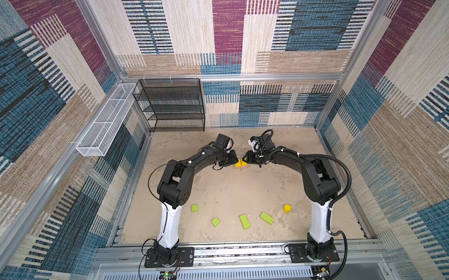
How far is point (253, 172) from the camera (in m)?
1.013
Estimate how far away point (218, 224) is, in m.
0.834
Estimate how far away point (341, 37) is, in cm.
82.5
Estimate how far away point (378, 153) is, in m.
0.775
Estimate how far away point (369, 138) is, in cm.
82.2
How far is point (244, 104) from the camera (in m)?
1.137
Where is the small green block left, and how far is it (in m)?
(195, 207), 0.873 m
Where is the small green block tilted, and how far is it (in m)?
(215, 221), 0.834 m
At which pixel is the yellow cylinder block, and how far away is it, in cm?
(287, 207), 86.1 cm
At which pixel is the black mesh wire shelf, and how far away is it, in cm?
(167, 105), 112.2 cm
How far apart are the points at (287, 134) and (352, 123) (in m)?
0.367
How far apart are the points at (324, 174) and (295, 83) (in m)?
0.624
